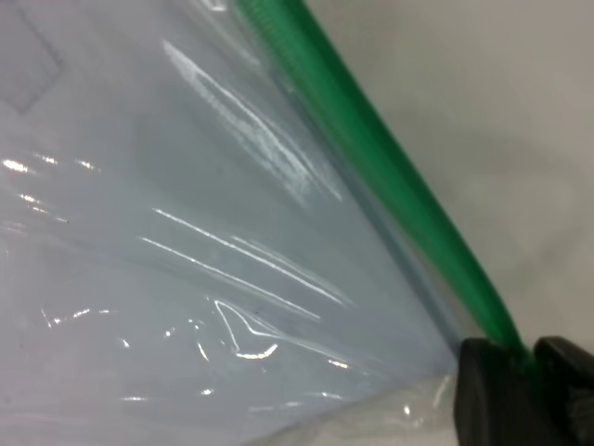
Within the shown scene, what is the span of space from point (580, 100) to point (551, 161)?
0.021 metres

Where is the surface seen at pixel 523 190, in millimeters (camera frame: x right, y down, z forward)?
(65, -11, 160)

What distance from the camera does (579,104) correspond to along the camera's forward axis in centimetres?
16.4

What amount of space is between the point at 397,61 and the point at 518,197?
0.057 meters

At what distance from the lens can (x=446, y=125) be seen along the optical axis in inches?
6.71

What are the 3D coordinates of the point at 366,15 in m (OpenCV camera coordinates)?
(0.024, -0.069, 0.185)

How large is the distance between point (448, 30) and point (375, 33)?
2.3 centimetres

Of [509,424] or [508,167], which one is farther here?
[508,167]

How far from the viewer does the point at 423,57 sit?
0.584 feet

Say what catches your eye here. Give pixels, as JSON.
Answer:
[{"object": "green strip", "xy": [400, 177]}]

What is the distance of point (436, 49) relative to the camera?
178mm

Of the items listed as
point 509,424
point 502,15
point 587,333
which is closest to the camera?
point 509,424

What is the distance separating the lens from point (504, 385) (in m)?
0.103

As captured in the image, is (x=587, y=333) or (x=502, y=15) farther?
(x=502, y=15)

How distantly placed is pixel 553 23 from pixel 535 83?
0.068ft

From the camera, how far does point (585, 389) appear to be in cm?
10.6

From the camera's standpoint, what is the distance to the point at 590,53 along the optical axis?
0.552 ft

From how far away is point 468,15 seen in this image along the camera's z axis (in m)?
0.180
